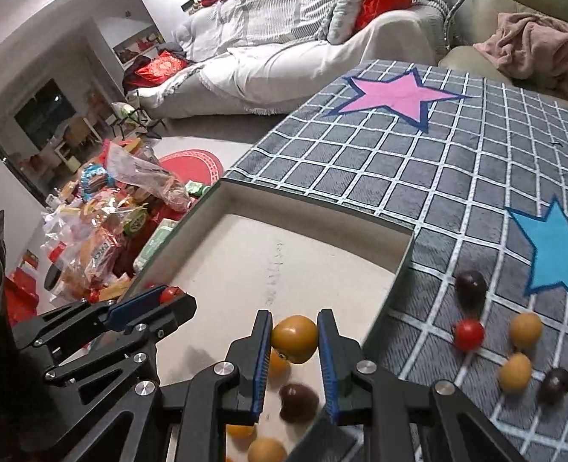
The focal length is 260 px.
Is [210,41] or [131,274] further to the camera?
[210,41]

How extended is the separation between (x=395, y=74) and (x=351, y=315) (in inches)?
17.93

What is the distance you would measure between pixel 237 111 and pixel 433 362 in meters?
1.63

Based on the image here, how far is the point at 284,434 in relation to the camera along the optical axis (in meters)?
0.14

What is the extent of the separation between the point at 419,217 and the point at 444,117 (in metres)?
0.19

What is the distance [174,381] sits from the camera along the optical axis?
0.607 ft

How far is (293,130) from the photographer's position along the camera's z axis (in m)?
0.36

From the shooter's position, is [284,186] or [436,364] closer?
[436,364]

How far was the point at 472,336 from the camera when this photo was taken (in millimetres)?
124

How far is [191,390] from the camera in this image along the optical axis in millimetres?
63

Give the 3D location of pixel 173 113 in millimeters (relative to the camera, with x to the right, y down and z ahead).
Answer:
(-993, -1069, 2049)

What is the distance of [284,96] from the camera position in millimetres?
1135

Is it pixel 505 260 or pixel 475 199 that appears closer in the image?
pixel 505 260

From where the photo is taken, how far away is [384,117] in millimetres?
319

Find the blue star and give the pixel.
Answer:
(558, 252)

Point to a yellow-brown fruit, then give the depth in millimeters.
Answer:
(296,336), 103 millimeters

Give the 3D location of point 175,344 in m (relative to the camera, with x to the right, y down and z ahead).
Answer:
(-0.100, 0.101, 0.208)

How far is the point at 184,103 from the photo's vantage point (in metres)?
1.77
